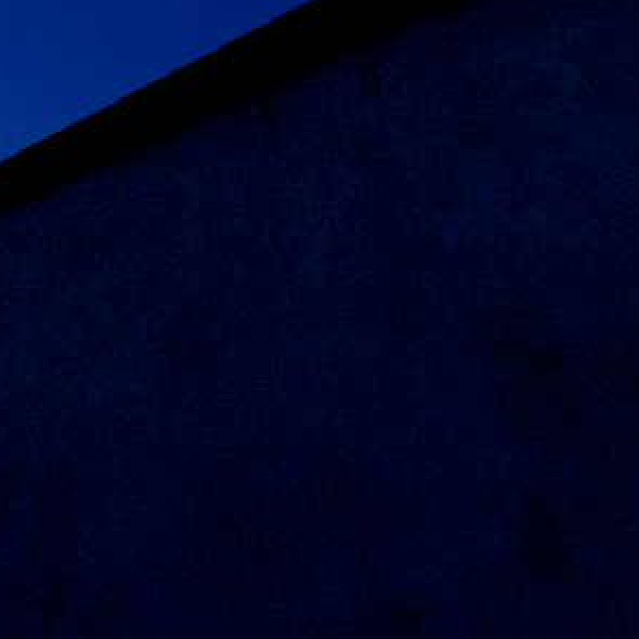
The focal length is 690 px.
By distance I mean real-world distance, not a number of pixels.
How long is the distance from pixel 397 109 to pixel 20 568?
94.4 inches

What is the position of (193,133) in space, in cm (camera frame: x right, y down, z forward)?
(-59, -85, 315)

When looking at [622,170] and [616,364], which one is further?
[622,170]

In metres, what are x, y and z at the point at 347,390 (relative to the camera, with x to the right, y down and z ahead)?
(0.08, 0.25, 2.40)

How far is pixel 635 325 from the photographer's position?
211 centimetres

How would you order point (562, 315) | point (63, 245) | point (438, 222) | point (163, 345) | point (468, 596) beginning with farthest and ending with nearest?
point (63, 245) > point (163, 345) > point (438, 222) > point (562, 315) > point (468, 596)

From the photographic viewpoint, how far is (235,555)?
93.1 inches

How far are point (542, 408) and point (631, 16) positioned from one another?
4.33ft

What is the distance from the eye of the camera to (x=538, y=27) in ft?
8.45

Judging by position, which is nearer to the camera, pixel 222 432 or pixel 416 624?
pixel 416 624

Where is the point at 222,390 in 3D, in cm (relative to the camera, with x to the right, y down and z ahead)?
(-38, 28, 262)

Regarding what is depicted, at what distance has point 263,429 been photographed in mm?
2485

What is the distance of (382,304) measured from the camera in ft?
8.07

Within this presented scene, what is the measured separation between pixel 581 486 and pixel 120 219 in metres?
2.22

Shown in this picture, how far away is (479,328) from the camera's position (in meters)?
2.29

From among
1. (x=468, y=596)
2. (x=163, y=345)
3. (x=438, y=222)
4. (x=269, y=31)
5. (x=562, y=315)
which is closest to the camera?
(x=468, y=596)

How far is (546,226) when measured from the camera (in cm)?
232

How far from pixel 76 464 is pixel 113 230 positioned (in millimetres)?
1101

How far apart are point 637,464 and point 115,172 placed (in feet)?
8.25

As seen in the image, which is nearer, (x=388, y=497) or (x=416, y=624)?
(x=416, y=624)

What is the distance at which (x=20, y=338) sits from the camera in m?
3.21

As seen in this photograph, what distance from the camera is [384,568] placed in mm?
2152

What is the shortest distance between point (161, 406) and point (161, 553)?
22.4 inches
